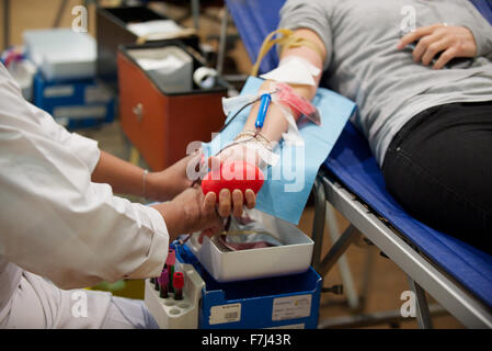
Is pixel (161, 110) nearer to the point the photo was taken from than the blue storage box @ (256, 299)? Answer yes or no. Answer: no
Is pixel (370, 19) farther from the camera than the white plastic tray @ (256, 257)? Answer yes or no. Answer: yes
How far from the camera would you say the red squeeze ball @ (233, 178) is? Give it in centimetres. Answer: 128 cm
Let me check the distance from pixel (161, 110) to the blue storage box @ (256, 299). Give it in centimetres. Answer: 55 cm
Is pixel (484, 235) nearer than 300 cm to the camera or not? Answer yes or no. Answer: yes
